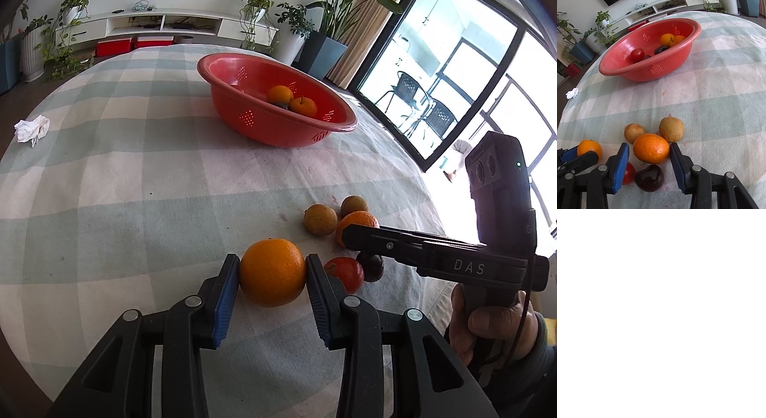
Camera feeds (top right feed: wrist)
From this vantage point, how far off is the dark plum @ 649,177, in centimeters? 9.4 cm
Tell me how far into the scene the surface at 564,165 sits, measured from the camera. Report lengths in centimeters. 8.6 cm
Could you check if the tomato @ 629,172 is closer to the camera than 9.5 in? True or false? True
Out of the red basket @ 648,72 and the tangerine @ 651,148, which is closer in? The tangerine
